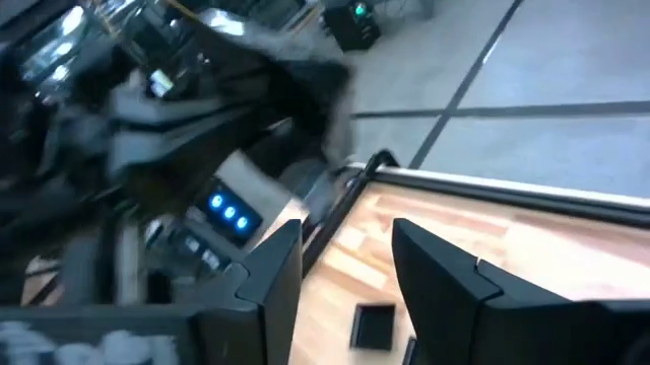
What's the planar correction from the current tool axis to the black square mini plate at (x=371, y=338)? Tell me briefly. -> Translate 0.054 meters right and 0.297 meters down.
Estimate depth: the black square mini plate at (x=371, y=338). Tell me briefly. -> 0.439 meters from the camera.
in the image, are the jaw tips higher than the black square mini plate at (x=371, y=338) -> Yes.
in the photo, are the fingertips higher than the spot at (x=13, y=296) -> Yes.
